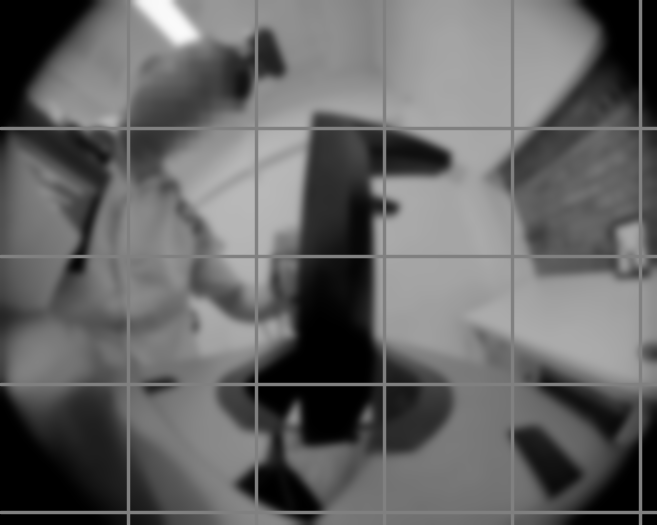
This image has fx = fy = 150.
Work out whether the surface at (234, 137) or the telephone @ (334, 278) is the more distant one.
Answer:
the surface at (234, 137)
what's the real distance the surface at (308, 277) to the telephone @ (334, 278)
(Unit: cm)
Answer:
about 1.4 cm
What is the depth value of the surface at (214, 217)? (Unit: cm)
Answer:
about 114.3 cm
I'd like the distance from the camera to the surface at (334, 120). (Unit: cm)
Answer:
about 10.0 cm
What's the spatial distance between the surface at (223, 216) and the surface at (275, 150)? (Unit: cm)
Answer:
about 71.0 cm
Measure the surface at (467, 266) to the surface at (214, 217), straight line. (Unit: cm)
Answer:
about 192.2 cm
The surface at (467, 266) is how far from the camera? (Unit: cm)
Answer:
about 73.7 cm
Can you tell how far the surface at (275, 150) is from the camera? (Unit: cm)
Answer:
about 108.1 cm
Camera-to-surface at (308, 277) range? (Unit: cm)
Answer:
about 8.4 cm
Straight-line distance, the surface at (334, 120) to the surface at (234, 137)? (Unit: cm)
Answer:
about 189.2 cm
